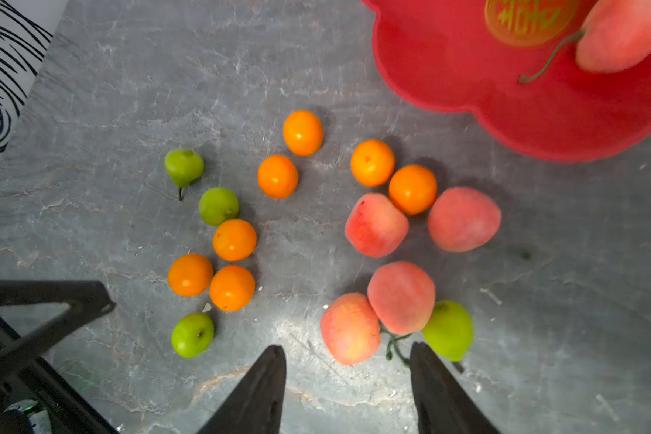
> State whether the gold emblem at (525, 19) lies to the right or left of the peach at (348, 323) as seen in the image.
right
> Does the red scalloped fruit bowl at (451, 56) have to shift right or left so it's in the horizontal middle of the photo?
left
> Does forward motion of 10 cm put the gripper's fingertips on the near side of the point level with the red scalloped fruit bowl at (451, 56)?
Yep.
> Down or up in the picture: which way must the gold emblem at (525, 19) go to end up at the peach at (348, 323)?
down
